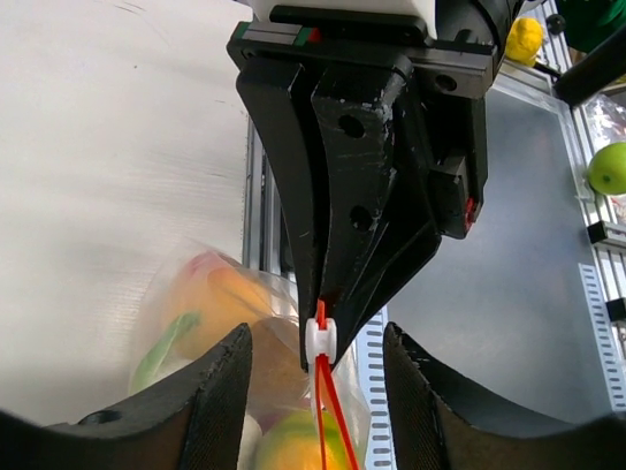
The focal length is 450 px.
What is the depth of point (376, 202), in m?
0.145
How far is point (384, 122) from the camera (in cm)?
12.2
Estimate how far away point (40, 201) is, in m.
0.365
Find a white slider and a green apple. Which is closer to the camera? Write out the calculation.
White slider: pixel (320, 338), depth ≈ 17.6 cm
Green apple: pixel (617, 167), depth ≈ 68.3 cm
Comparison: 17.6 < 68.3
Answer: white slider
